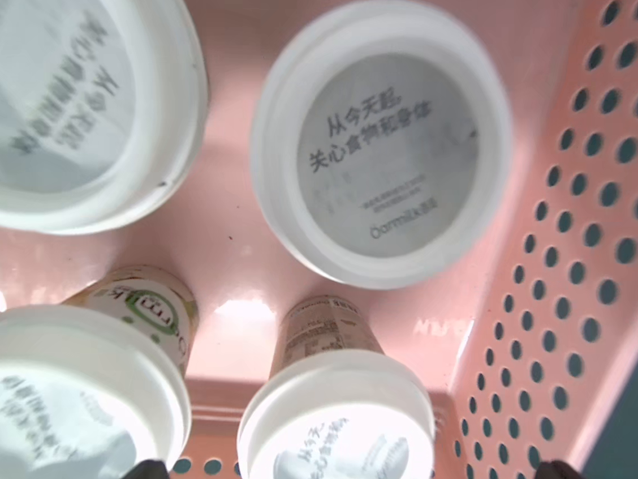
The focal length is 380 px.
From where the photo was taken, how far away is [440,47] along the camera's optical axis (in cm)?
9.6

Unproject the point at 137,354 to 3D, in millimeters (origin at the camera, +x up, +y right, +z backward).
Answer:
(-33, -55, -118)

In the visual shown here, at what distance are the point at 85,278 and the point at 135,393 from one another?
0.304 ft

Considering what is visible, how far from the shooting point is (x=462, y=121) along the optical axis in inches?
3.98

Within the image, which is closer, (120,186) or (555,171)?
(120,186)

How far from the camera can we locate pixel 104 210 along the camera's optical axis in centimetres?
9.9

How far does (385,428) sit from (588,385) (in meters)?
0.080

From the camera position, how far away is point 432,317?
201mm

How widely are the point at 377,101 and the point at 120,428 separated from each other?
0.392 ft

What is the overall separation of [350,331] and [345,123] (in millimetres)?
88

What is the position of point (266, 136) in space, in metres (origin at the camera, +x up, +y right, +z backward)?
(0.024, -0.013, -0.101)

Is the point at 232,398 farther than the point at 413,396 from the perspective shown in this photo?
Yes

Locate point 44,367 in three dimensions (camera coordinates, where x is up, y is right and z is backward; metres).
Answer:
(-0.033, -0.075, -0.108)

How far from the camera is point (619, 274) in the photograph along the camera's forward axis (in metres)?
0.129

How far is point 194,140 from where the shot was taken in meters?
0.104

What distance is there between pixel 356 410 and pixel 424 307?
0.096 meters

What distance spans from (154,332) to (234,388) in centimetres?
7.9

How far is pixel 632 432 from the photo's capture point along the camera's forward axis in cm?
24.0

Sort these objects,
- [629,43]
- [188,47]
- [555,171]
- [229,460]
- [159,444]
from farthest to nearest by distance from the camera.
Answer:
[229,460] → [555,171] → [629,43] → [159,444] → [188,47]

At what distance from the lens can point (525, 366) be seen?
165 millimetres

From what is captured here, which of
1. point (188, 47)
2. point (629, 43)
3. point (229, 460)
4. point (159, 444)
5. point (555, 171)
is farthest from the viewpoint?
point (229, 460)

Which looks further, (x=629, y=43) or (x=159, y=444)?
(x=629, y=43)

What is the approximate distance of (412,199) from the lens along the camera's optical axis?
0.349ft
